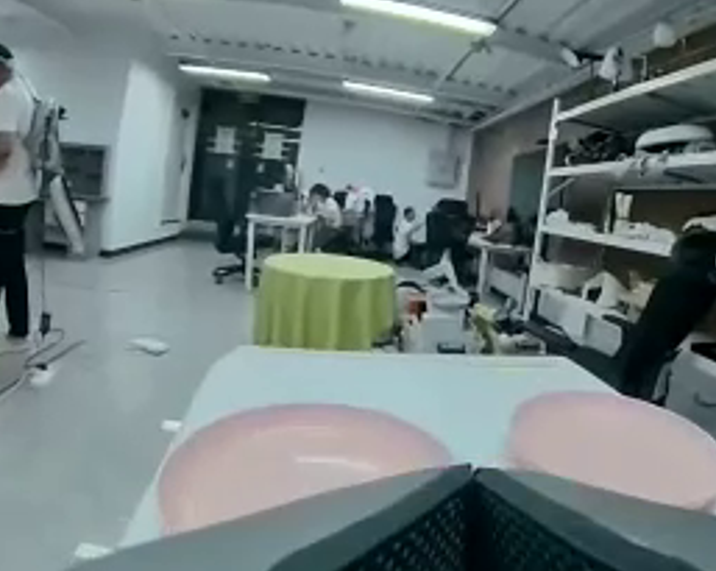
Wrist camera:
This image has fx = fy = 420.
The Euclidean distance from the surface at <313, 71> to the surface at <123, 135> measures 2.56 m.
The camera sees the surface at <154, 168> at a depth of 6.06 m.
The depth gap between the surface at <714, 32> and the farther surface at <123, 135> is 3.30 m.
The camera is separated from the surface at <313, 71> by 5.43 m.
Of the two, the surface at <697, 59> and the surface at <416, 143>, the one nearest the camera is the surface at <697, 59>.
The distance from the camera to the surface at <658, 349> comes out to 1.23 m.
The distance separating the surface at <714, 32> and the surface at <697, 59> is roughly 0.23 m.
